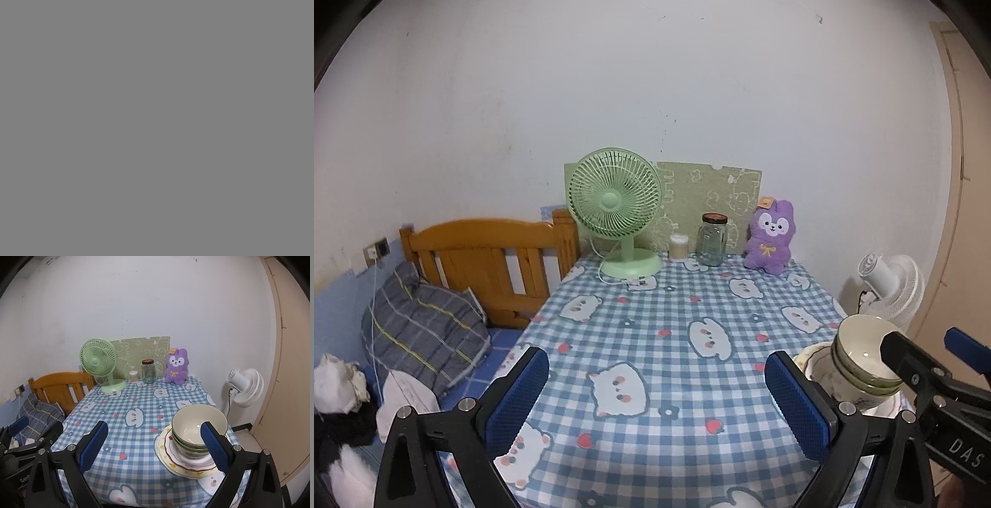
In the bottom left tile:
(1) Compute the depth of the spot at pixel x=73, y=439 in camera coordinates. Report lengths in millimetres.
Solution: 347 millimetres.
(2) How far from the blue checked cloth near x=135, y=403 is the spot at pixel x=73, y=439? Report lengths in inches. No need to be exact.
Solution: 13 inches.
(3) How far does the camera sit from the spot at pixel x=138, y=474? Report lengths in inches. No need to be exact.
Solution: 10 inches.
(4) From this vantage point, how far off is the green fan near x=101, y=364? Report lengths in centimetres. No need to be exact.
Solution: 55 centimetres.
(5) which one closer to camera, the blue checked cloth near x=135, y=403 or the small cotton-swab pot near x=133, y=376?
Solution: The blue checked cloth.
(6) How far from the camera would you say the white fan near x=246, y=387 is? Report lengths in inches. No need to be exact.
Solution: 24 inches.
